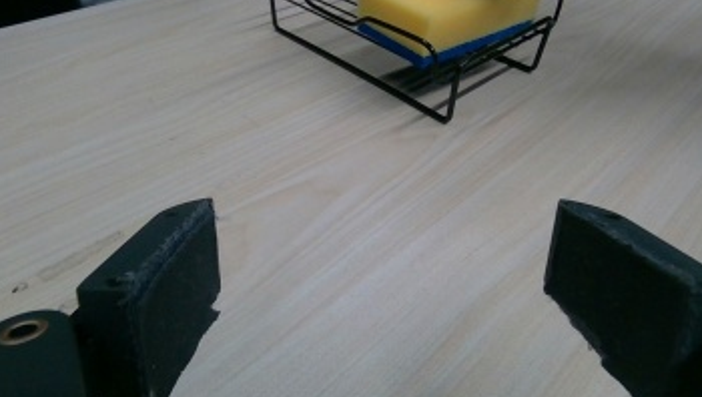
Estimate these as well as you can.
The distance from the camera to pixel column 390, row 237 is 22.3 cm.
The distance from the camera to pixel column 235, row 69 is 33.8 cm.
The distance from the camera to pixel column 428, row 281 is 20.5 cm.
